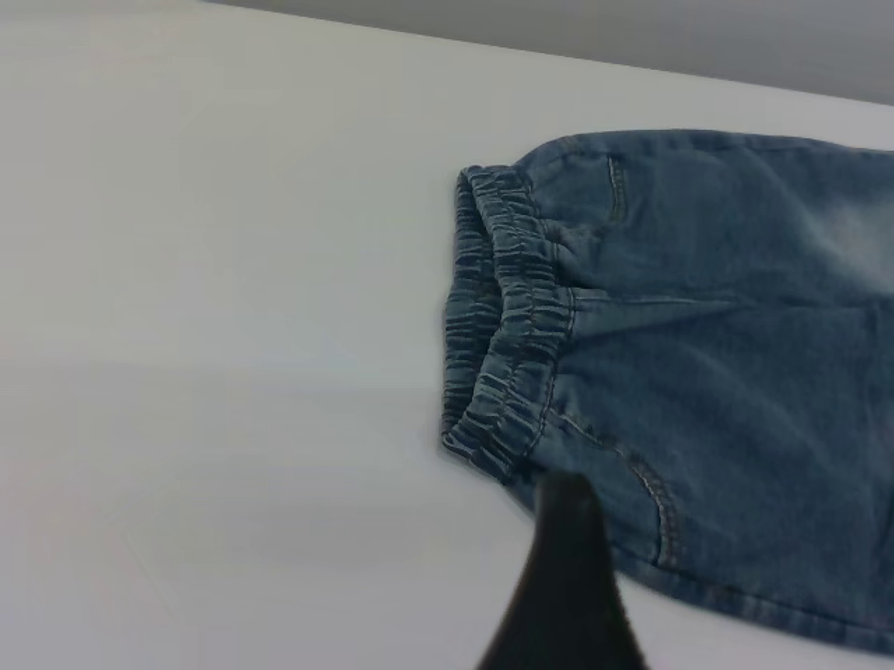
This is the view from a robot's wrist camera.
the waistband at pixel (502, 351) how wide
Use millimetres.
76 millimetres
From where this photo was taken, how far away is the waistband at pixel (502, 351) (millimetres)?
502 millimetres
